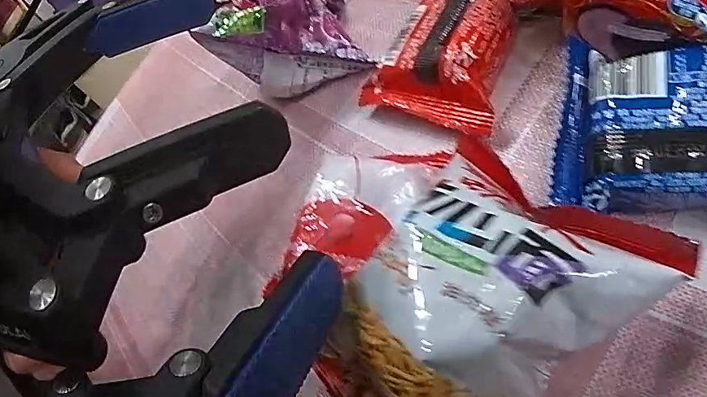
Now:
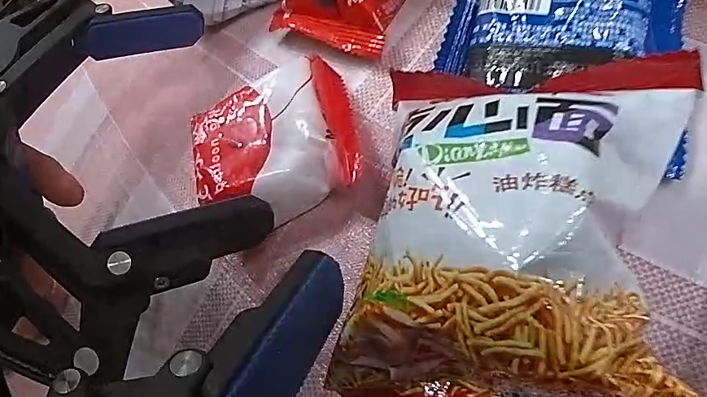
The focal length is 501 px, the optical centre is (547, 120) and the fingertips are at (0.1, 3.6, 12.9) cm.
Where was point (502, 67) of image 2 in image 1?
[629, 152]
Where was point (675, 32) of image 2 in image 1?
out of view
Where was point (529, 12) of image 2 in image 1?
[648, 96]
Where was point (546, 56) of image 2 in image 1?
[672, 139]
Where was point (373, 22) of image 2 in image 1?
[478, 100]
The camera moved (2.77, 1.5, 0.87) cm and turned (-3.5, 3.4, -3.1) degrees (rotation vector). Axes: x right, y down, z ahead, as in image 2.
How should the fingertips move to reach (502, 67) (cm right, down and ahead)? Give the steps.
Match in image 1: (629, 152)
Lens distortion: small
Corrected for the turn = (629, 152) rotated by (3.5, -3.4, 3.1) degrees = (598, 125)
Disparity in x = 598 - 502 = 96 px
Pixels from centre = 598 - 547 = 51 px
Depth = (focal length * move right - pixels from centre * move ahead) / disparity = (501 * 2.77 - 51 * 0.87) / 96 = (1387.77 - 44.37) / 96 = 1343.4 / 96 = 14.0 cm
Right of the camera = (x - centre x) * depth / focal length = (502 - 547) * 14.0 / 501 = -1.3 cm
Down from the camera = (y - centre y) * depth / focal length = (67 - 120) * 14.0 / 501 = -1.5 cm
From the fingertips = (right, down, depth) - fingertips = (-1.3, -1.5, 14.0) - (0.1, 3.6, 12.9) = (-1.4, -5.1, 1.1) cm
Would the fingertips close on that exact spot? no
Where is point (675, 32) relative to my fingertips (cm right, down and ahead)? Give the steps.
Match in image 1: out of view, so can't triangulate
Estimated depth: about 14.3 cm
Right of the camera: about 3.8 cm
Down from the camera: about -2.6 cm
From the fingertips = (right, down, depth) - fingertips = (3.8, -2.6, 14.3) - (0.1, 3.6, 12.9) = (3.7, -6.2, 1.4) cm
Would the fingertips close on that exact spot? no
